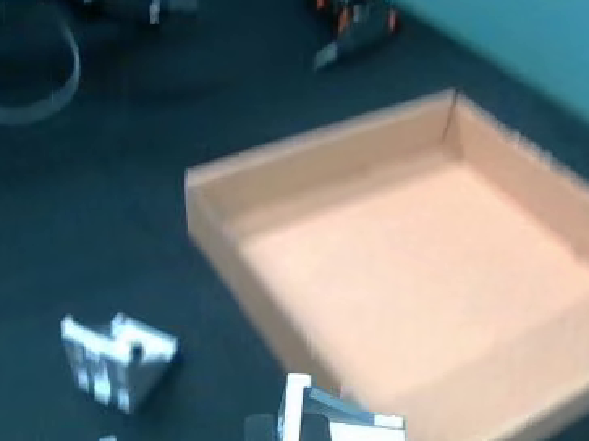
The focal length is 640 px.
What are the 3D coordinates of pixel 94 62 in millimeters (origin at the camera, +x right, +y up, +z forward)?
(-163, 130, 505)

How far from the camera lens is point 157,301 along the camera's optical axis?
0.334 m

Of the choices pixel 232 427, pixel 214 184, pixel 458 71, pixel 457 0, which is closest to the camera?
pixel 232 427

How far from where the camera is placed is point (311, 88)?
506 mm

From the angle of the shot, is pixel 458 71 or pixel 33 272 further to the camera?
pixel 458 71

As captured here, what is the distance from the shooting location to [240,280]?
0.326 meters

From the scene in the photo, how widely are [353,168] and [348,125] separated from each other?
6.3 cm

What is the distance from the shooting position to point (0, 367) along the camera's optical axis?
0.967 ft

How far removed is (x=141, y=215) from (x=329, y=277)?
119mm

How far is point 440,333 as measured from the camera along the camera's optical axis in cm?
33.7

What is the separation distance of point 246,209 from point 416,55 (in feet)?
0.843

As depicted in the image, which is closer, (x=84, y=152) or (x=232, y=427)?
(x=232, y=427)

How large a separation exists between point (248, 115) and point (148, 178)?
101mm

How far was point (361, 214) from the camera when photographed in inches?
15.71

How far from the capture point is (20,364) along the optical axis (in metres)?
0.297

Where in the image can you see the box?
(256,262)

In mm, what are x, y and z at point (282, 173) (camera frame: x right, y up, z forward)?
(-8, 28, 387)

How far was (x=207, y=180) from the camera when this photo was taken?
35.5 centimetres
